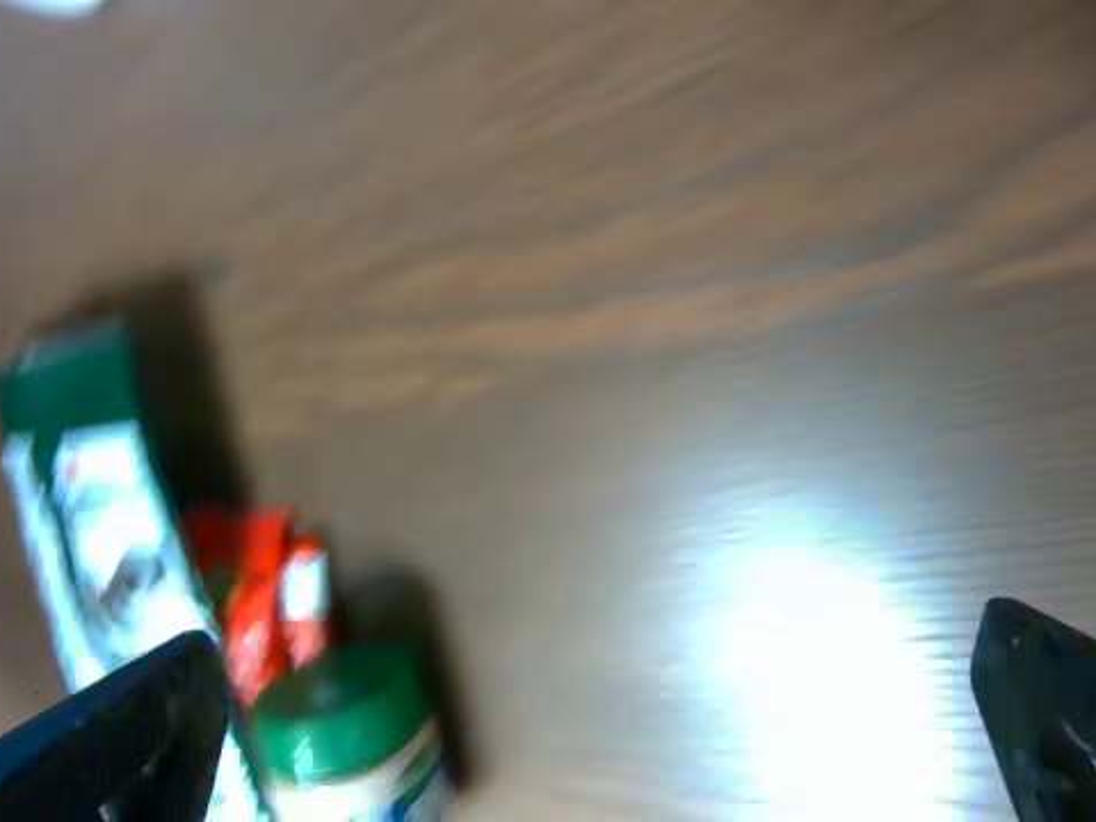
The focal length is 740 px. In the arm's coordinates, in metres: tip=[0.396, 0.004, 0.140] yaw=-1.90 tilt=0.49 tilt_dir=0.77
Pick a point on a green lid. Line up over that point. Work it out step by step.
Green lid: at (341, 711)
Where the gripper would land: (793, 428)
Error right in the image ≈ -0.149 m
Error up in the image ≈ -0.117 m
Image right, in the arm's axes = (cos(yaw), sin(yaw)) = (cos(-1.90), sin(-1.90)) = (-0.323, -0.946)
Image up, in the arm's axes = (-sin(yaw), cos(yaw)) = (0.946, -0.323)
Move = error right × image right + error up × image up = -0.149 × (-0.323, -0.946) + (-0.117) × (0.946, -0.323) = (-0.063, 0.179) m
Goal = tip + move = (0.396, 0.004) + (-0.063, 0.179) = (0.333, 0.183) m
Length of the move = √((-0.063)² + 0.179²) = 0.190 m
Lined up to begin with (within 0.02 m)? 0.190 ≥ 0.02, so no
